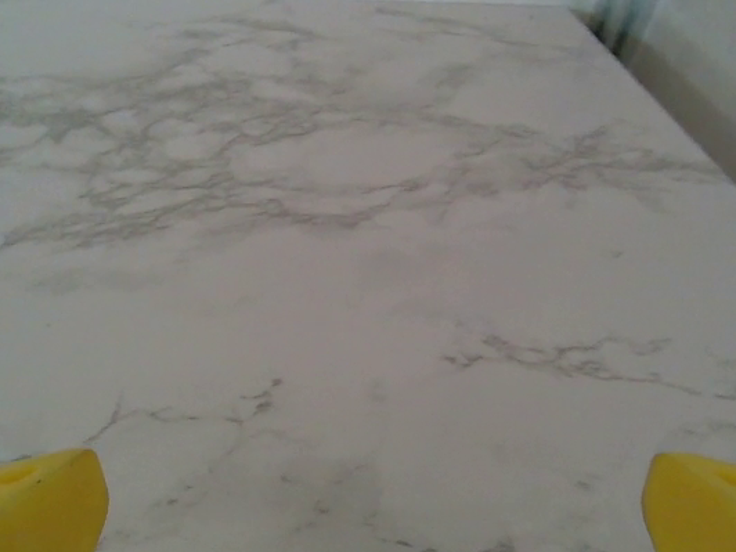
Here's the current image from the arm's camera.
camera-to-point x=119, y=531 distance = 160 mm
camera-to-point x=570, y=548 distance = 169 mm
camera-to-point x=576, y=251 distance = 261 mm
